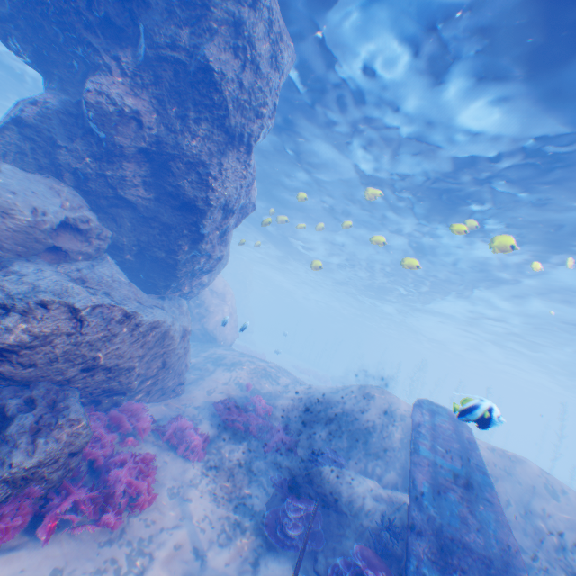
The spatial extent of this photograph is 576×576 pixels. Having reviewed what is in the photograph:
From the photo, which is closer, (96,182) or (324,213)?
(96,182)

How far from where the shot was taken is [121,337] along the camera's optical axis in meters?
6.77

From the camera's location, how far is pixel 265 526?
7.08 metres

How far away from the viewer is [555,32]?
21.4ft

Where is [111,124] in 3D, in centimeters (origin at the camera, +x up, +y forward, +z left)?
(418, 737, 452)

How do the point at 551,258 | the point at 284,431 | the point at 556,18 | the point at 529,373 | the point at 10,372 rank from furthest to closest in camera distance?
the point at 529,373 > the point at 551,258 > the point at 284,431 > the point at 556,18 > the point at 10,372

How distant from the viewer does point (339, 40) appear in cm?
860

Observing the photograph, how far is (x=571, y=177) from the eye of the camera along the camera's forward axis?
9828 mm

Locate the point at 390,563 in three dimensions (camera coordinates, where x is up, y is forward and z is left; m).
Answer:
(-6.09, 6.36, -2.26)

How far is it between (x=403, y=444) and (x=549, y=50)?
1201 centimetres

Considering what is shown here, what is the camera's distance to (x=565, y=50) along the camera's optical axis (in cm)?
675

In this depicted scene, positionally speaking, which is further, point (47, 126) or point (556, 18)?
point (47, 126)

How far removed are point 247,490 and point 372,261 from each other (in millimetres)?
21009

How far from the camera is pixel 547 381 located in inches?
1795

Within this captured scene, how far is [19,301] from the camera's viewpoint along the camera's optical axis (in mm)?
5246

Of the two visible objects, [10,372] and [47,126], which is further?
[47,126]

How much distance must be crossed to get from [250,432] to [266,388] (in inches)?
115

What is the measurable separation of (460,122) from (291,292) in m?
60.1

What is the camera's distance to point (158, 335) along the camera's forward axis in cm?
817

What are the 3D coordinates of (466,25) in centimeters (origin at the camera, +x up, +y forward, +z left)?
(642, 705, -437)

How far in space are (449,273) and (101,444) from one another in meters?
22.4

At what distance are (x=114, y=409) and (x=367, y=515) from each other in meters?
6.95

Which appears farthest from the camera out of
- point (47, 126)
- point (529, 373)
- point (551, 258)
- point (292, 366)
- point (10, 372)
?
point (529, 373)
